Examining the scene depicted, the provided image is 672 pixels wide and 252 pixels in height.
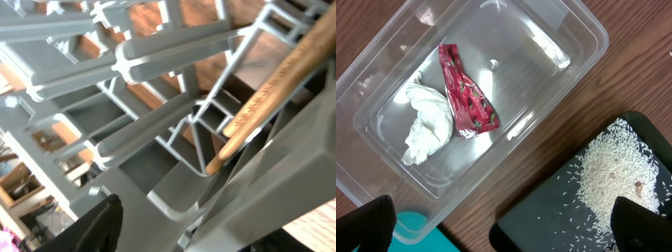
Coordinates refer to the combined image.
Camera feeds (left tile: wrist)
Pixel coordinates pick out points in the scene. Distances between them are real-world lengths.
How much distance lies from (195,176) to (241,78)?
76 mm

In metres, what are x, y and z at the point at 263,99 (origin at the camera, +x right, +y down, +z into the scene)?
(0.050, -0.014, 0.116)

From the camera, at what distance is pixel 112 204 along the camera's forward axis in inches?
3.39

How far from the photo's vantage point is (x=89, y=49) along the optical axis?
0.693 feet

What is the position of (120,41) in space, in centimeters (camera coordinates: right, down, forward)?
(-3.8, -6.9, 18.6)

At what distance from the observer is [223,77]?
0.457 feet

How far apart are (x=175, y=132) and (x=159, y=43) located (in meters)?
0.083

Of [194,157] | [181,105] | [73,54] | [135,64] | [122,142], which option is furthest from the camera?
[73,54]

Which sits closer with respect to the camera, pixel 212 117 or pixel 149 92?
pixel 212 117

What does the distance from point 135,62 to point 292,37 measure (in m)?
0.079

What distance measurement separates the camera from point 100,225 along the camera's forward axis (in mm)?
73

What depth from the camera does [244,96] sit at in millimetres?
145

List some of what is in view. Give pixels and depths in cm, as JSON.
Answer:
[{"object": "chopstick", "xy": [282, 77], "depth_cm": 10.9}]

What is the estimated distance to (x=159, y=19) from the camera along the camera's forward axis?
6.37 inches

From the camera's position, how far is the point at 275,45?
12.1 centimetres

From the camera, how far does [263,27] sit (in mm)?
117

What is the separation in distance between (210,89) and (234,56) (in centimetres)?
3.0

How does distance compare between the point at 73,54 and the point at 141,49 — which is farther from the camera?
the point at 73,54
